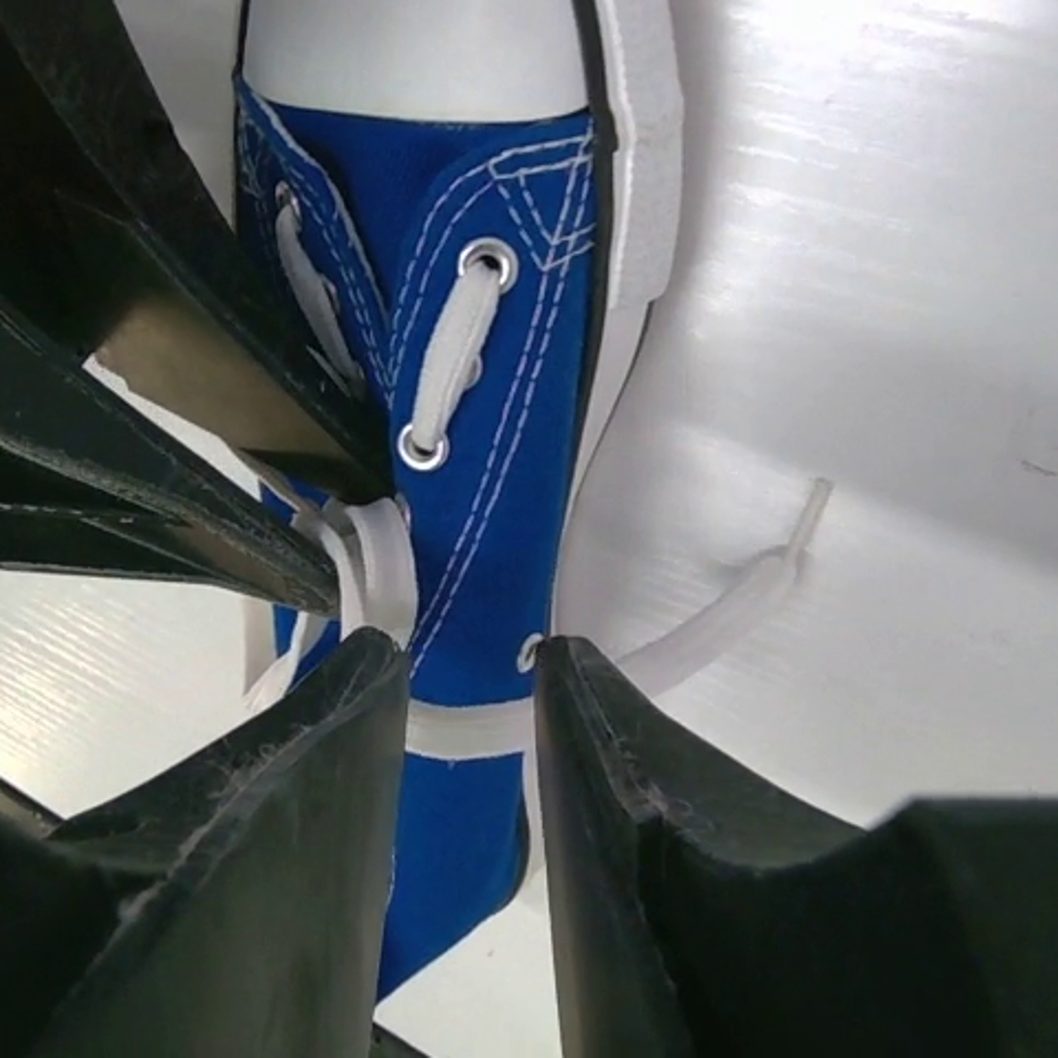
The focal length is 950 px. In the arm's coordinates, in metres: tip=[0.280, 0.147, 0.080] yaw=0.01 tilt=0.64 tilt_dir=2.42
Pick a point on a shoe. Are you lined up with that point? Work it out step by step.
Shoe: pixel (455, 126)
Spot straight below the gripper: (554, 558)
Gap right in the image ≈ -0.018 m
Gap up in the image ≈ 0.073 m
Image right, in the arm's axes = (cos(yaw), sin(yaw)) = (cos(0.01), sin(0.01)) = (1.000, 0.010)
Image up, in the arm's axes = (-sin(yaw), cos(yaw)) = (-0.010, 1.000)
Move = gap right × image right + gap up × image up = -0.018 × (1.000, 0.010) + 0.073 × (-0.010, 1.000) = (-0.019, 0.073) m
New position = tip + move = (0.280, 0.147) + (-0.019, 0.073) = (0.261, 0.220) m
Length of the move = √((-0.019)² + 0.073²) = 0.075 m
Lined up (within 0.02 m)? 0.075 ≥ 0.02, so no
